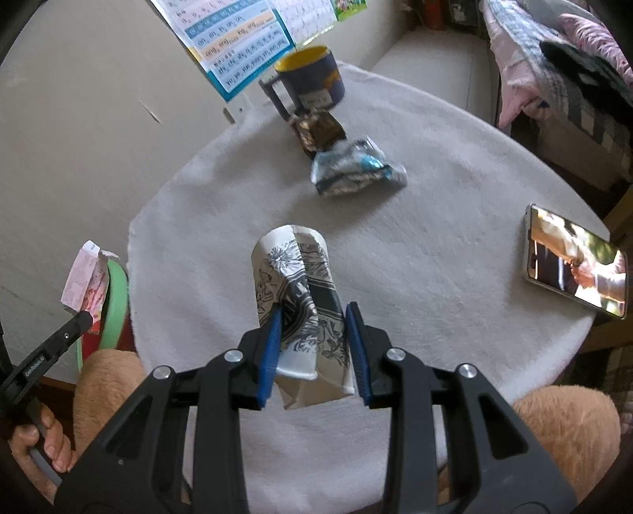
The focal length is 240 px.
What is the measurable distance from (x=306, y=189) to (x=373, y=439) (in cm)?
24.4

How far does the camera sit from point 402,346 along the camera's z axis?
0.16m

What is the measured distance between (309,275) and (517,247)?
17.7 cm

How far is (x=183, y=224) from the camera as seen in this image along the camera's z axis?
31.5cm

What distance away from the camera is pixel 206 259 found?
0.27 metres

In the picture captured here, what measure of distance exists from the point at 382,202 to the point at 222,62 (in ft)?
2.23

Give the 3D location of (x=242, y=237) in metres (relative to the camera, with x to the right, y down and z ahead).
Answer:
(-0.080, -0.013, 0.260)

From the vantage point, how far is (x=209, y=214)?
29.9cm

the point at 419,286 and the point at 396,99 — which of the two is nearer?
the point at 419,286

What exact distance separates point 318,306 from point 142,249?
36.8 centimetres

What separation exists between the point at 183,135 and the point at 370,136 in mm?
539

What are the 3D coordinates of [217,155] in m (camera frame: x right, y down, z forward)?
(-0.163, -0.156, 0.360)

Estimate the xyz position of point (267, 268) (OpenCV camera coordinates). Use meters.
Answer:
(-0.025, 0.010, 0.123)

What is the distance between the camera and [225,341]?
0.21 m

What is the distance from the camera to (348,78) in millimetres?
338

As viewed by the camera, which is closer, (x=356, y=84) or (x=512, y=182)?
(x=512, y=182)

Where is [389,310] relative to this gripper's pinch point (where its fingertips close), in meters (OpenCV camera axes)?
(0.056, 0.011, 0.047)

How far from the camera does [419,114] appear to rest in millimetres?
251

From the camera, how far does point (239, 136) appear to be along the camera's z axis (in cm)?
36.0

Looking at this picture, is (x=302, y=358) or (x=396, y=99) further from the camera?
(x=396, y=99)

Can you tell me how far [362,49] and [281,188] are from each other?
4.325 feet

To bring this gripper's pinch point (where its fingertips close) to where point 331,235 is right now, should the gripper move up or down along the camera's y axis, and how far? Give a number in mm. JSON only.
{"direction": "up", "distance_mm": 49}

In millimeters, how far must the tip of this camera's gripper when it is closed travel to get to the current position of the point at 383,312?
71

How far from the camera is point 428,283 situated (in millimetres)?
174

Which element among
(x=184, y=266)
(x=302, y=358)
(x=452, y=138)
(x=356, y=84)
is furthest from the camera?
(x=356, y=84)

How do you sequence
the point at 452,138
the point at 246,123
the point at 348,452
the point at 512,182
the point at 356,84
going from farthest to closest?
the point at 246,123 → the point at 356,84 → the point at 452,138 → the point at 512,182 → the point at 348,452

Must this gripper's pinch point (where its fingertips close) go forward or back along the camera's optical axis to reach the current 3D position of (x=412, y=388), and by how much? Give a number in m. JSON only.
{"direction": "back", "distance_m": 0.068}
